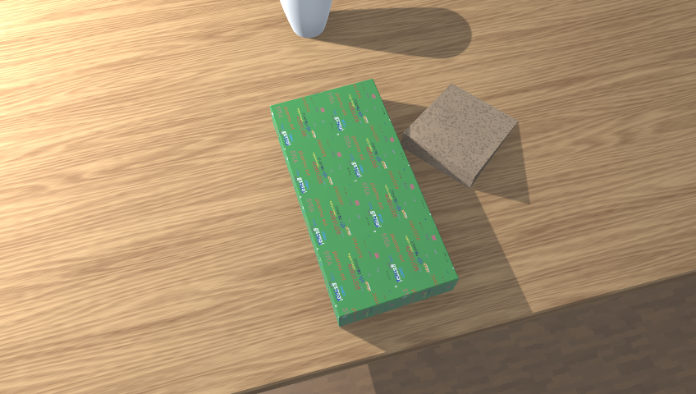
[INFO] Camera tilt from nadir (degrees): 26
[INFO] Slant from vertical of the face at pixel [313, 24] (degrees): 12
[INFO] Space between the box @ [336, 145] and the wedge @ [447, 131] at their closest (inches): 0.4
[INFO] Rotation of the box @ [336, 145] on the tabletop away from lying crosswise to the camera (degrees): 72
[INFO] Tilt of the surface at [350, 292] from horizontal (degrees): 0
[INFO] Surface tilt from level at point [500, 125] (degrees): 15
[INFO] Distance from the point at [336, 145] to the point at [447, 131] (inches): 5.2
